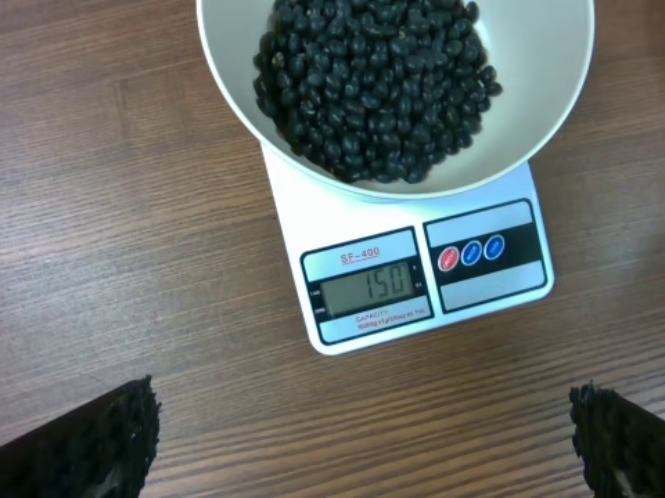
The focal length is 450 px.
I need to move sideways to line up with the scale @ 408,264, and the move is 1.8 cm right.
For the tool tip to get to the bowl @ 536,32, move it 8.1 cm right, 7.2 cm up and 18.1 cm forward.
The scale @ 408,264 lies ahead of the gripper tips, along the gripper axis, by 16.1 cm.
For alignment with the display @ 358,291, the direction of travel is left.
The approach depth from the fingertips to the display @ 358,291 is about 15.2 cm.
